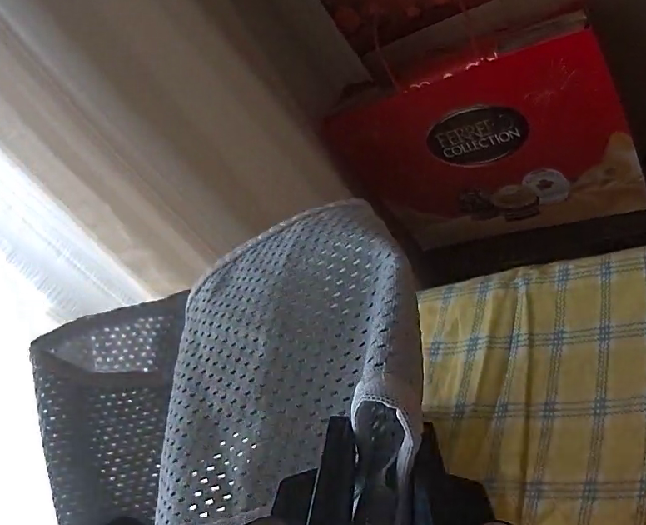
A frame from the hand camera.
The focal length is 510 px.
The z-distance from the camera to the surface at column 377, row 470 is 0.110 metres.
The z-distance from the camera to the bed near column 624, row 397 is 0.229 metres.
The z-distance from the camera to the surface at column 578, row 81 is 0.427 metres.
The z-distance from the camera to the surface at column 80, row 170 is 0.326 metres.
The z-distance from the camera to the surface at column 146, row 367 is 0.190 metres.
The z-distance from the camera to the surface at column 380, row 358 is 0.121 metres.
